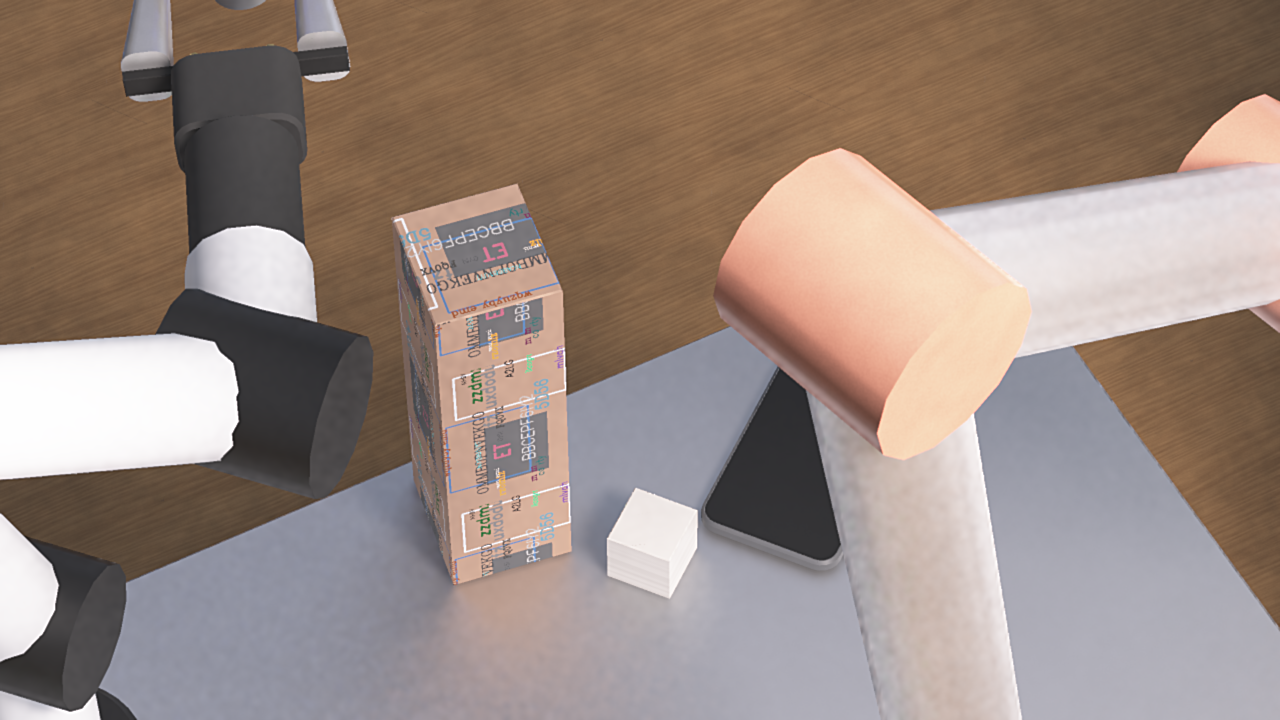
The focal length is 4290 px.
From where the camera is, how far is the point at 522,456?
2.124 meters

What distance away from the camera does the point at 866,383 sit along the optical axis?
1376 mm

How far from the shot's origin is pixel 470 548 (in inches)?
85.50

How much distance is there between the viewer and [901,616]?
1560 millimetres

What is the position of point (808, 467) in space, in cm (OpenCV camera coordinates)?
(8.7, 5.6, 222.6)

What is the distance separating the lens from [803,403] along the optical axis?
7.384ft

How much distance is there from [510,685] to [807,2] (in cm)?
125.9

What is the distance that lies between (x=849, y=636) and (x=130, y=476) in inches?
39.40

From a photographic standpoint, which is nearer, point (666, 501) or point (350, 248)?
point (666, 501)

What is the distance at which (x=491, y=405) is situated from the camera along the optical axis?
6.830 ft

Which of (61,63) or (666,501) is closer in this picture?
(666,501)

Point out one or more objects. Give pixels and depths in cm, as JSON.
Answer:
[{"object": "box", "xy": [484, 381], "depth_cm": 206.5}]

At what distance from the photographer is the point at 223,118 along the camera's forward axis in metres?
1.872

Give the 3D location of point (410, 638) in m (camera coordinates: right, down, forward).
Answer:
(-0.116, 0.141, 2.174)

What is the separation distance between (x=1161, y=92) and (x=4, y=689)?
1499 millimetres

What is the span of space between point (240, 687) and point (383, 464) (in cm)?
90.8

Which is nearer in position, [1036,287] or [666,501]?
[1036,287]

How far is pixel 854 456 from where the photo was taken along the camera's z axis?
4.774ft
